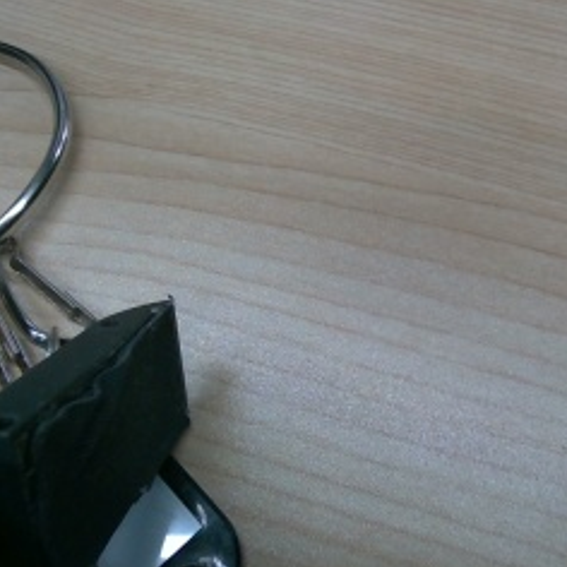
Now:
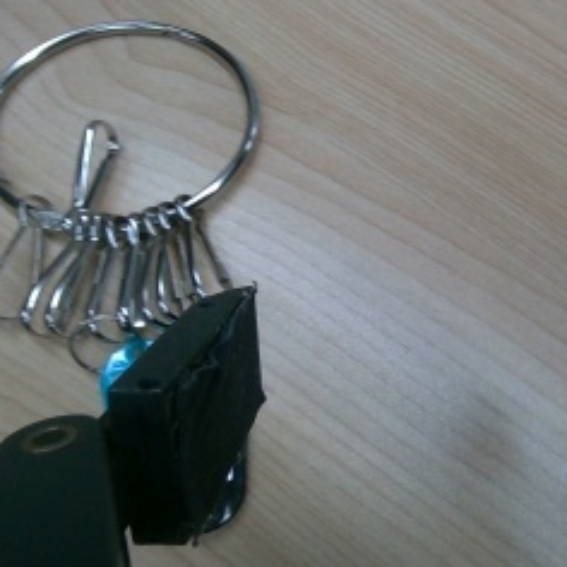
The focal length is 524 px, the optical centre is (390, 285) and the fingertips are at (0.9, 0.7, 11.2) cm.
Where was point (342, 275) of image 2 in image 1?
[234, 265]
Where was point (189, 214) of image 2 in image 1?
out of view
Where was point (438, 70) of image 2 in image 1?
[293, 1]
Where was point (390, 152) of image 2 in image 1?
[257, 102]
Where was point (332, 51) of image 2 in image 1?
[155, 17]
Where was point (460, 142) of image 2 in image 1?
[341, 68]
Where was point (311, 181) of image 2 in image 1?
[162, 165]
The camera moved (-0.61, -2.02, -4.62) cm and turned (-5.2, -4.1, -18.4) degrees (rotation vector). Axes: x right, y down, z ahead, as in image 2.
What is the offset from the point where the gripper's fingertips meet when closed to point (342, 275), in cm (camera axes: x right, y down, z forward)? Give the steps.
Same point in image 1: (234, 265)
Lens distortion: small
Without the rotation = (234, 265) rotated by (5.2, 4.1, 18.4) degrees = (294, 176)
Parallax in y = 176 - 275 = -99 px
Pixels from centre = 176 - 285 = -109 px
Depth = (focal length * move down - pixels from centre * move ahead) / parallax = (524 * (-2.02) - (-109) * (-4.62)) / (-99) = (-1058.48 - 503.58) / (-99) = -1562.06 / (-99) = 15.8 cm
Right of the camera = (x - centre x) * depth / focal length = (342 - 390) * 15.8 / 524 = -1.4 cm
Down from the camera = (y - centre y) * depth / focal length = (275 - 285) * 15.8 / 524 = -0.3 cm
From the fingertips = (right, down, depth) - fingertips = (-1.4, -0.3, 15.8) - (0.9, 0.7, 11.2) = (-2.3, -1.0, 4.6) cm
Is that point where the fingertips would close? no
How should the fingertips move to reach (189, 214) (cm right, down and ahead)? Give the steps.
Same point in image 1: out of view, so can't triangulate
Depth by eye: about 15.9 cm
Right of the camera = (x - centre x) * depth / focal length = (189 - 390) * 15.9 / 524 = -6.1 cm
Down from the camera = (y - centre y) * depth / focal length = (214 - 285) * 15.9 / 524 = -2.2 cm
From the fingertips = (right, down, depth) - fingertips = (-6.1, -2.2, 15.9) - (0.9, 0.7, 11.2) = (-7.0, -2.9, 4.7) cm
Is that point where the fingertips would close? no
